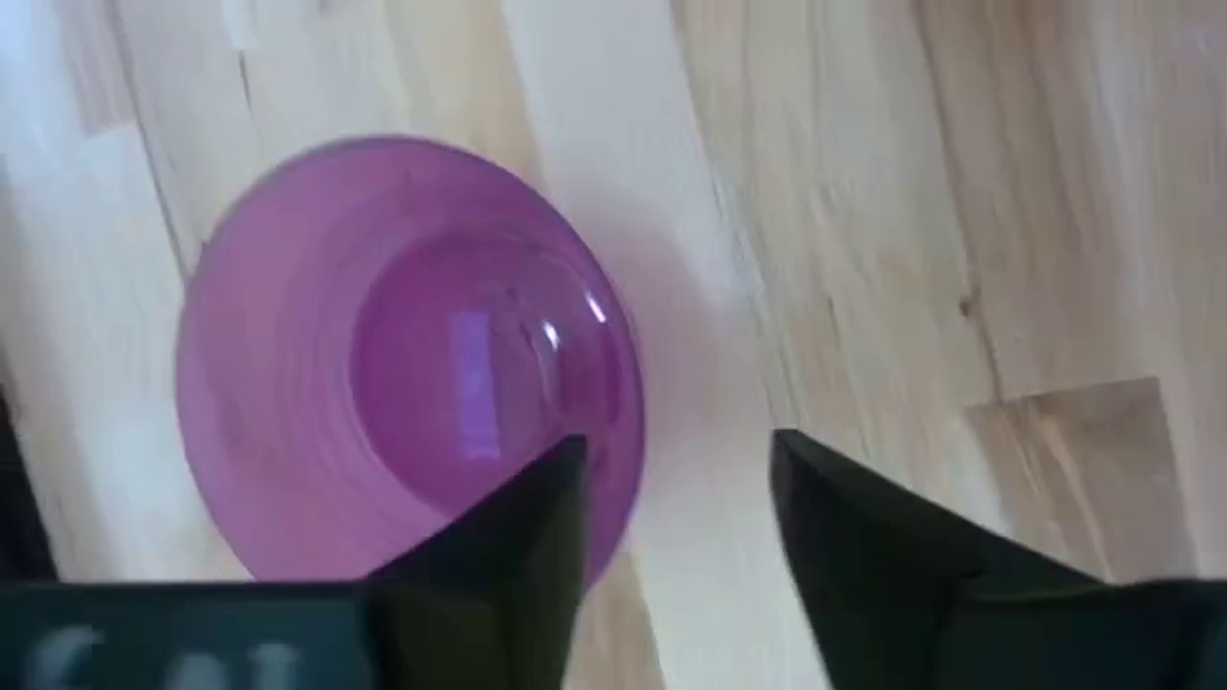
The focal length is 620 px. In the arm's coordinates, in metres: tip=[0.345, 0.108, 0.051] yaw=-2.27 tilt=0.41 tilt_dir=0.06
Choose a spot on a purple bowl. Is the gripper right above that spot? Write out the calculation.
Purple bowl: pixel (407, 345)
Where the gripper would land: (718, 412)
Offset right in the picture ≈ -0.089 m
Offset up in the picture ≈ 0.017 m
Picture right, in the arm's axes = (cos(yaw), sin(yaw)) = (cos(-2.27), sin(-2.27)) = (-0.644, -0.765)
Picture up, in the arm's axes = (-sin(yaw), cos(yaw)) = (0.765, -0.644)
Move = offset right × picture right + offset up × picture up = -0.089 × (-0.644, -0.765) + 0.017 × (0.765, -0.644) = (0.070, 0.057) m
New position = tip + move = (0.345, 0.108) + (0.070, 0.057) = (0.415, 0.165) m
Length of the move = √(0.070² + 0.057²) = 0.090 m
Lined up (within 0.02 m)? 0.090 ≥ 0.02, so no
